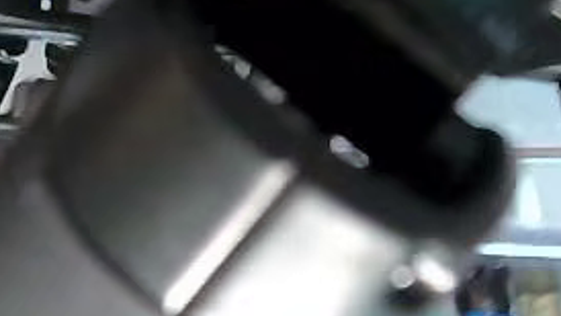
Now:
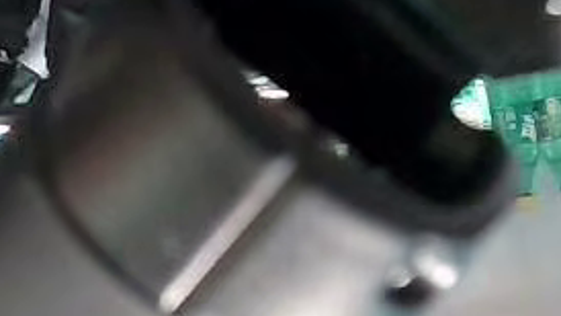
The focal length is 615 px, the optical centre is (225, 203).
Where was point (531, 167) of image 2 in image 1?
out of view
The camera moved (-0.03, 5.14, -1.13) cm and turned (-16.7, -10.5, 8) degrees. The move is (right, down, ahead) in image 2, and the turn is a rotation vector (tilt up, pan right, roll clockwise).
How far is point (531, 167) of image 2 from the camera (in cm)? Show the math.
Same point in image 1: out of view, so can't triangulate
Depth ≈ 74.9 cm
